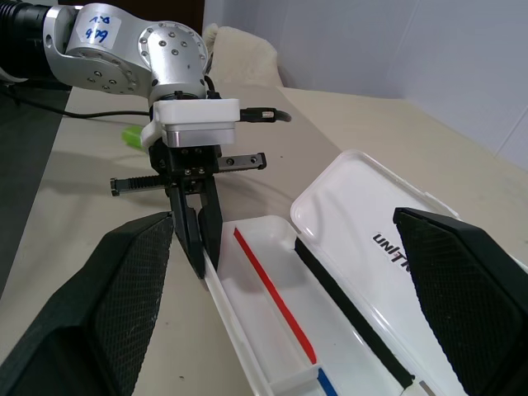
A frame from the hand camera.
- I need to know: is the light-green marker at 133,136 over 20 centimetres from the camera? Yes or no?
- Yes
- What's the distance to the spot at pixel 269,310 from the camera position? Report lengths in cm.
- Approximately 23.6 centimetres
- How do the spot at pixel 501,142 and the spot at pixel 255,263 compare, which is closer to the camera?
- The spot at pixel 255,263
- Between the spot at pixel 147,130 and the spot at pixel 502,333, what's closest to the camera?
- The spot at pixel 502,333
- how about the spot at pixel 205,79, is it farther than 50 centimetres from the camera
Yes or no?
- No
- Range to the spot at pixel 177,203? Report lengths in cm.
- Approximately 24.8 centimetres
- How long would a straight line from the spot at pixel 205,79 to the light-green marker at 133,136 be? Report lengths in cm.
- Approximately 14.4 centimetres
- Measure the straight-line distance from the spot at pixel 255,263 to the spot at pixel 177,203. Report lengths in cm.
- Approximately 8.3 centimetres
